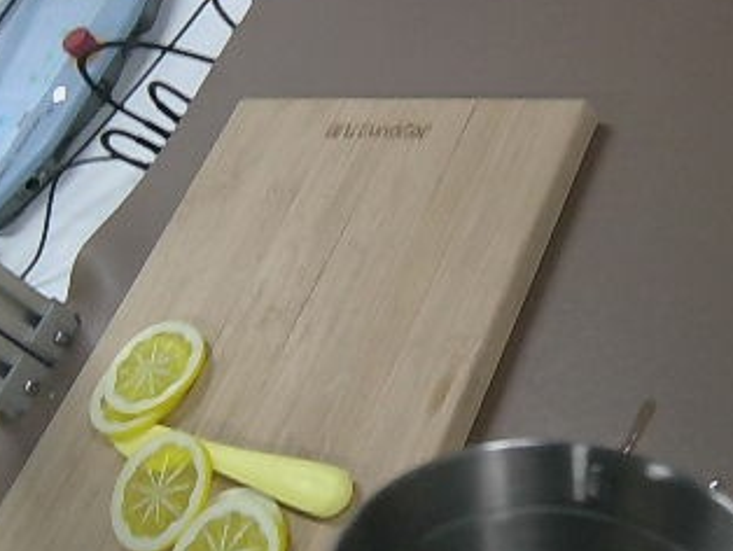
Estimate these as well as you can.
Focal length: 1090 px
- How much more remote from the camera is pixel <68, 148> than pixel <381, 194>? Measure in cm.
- 40.7 centimetres
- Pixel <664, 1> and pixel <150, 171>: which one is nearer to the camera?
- pixel <664, 1>
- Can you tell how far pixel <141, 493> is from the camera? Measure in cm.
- 51.1 centimetres
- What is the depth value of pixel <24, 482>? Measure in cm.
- 57.0 centimetres
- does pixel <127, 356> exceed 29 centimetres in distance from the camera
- yep
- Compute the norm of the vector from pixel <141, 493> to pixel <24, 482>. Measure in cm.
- 9.2 centimetres
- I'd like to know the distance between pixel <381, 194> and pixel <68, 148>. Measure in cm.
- 49.0 centimetres
